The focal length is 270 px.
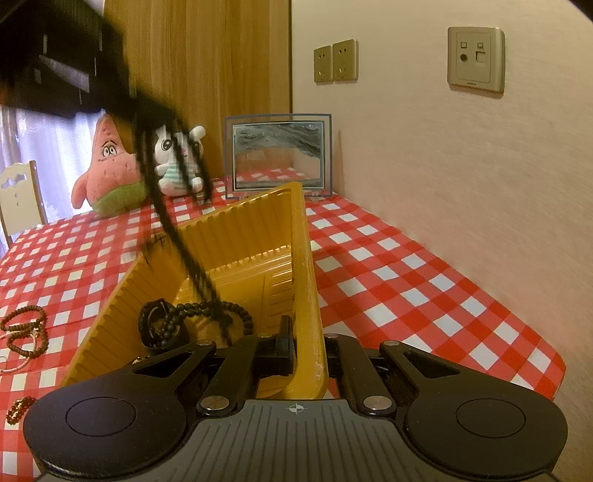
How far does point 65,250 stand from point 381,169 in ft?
2.102

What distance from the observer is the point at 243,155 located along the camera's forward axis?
0.531 metres

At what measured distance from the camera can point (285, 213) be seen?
27.9 cm

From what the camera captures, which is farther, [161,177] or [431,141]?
[161,177]

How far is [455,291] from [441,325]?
0.230ft

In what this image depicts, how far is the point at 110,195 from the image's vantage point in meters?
0.504

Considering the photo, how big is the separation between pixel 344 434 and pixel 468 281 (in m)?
0.355

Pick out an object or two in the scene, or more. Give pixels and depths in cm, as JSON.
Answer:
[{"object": "wall plate", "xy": [476, 59], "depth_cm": 21.4}]

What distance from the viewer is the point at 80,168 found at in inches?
45.09

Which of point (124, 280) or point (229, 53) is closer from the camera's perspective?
point (124, 280)

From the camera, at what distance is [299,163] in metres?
0.540

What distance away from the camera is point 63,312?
0.285 metres

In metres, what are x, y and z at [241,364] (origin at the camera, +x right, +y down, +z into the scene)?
(-0.016, 0.032, 0.076)

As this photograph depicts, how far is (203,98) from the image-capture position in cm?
60.1

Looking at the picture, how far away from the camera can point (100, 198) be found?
1.629 ft

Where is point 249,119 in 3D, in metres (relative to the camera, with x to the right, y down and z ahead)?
(-0.093, -0.277, 0.510)

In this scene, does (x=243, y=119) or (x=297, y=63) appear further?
(x=297, y=63)

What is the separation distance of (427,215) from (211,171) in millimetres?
564
